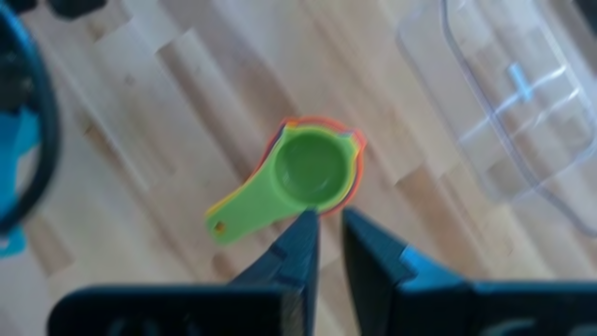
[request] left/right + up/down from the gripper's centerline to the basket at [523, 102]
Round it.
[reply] Right 9 inches, up 0 inches.
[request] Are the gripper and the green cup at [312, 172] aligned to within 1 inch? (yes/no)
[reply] No.
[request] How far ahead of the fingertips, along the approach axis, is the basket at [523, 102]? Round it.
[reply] 9 inches.
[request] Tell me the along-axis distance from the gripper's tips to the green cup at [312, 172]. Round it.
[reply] 6 inches.
